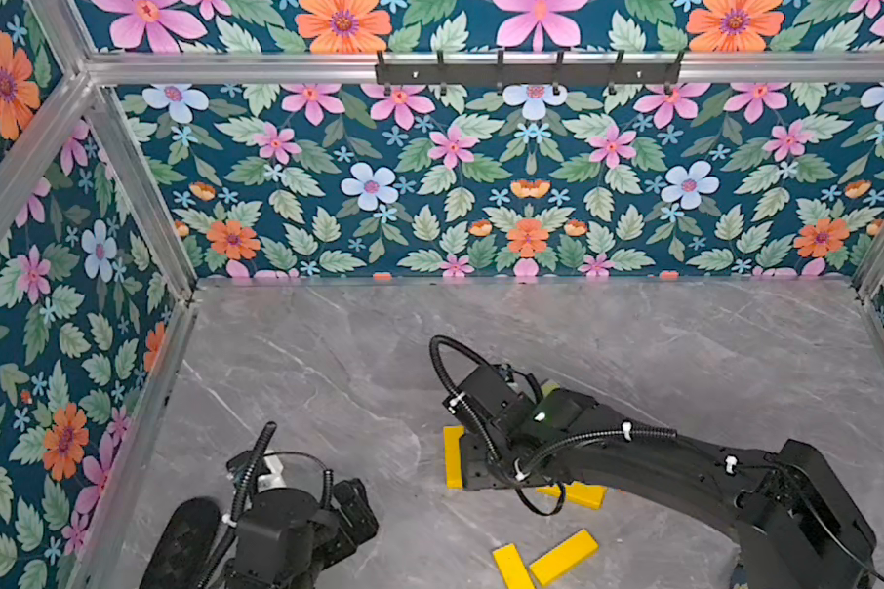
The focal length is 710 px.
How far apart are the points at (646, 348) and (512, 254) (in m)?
0.28
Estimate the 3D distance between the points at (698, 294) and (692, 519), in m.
0.71
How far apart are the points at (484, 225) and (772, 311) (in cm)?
49.9
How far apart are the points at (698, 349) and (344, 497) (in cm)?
64.4
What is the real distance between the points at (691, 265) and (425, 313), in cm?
46.9
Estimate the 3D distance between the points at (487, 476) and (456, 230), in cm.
50.1
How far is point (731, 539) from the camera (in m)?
0.51
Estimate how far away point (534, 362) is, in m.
1.13
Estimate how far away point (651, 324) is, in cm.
117.2
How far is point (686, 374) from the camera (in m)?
1.12
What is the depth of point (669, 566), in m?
0.92
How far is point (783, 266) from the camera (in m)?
1.25
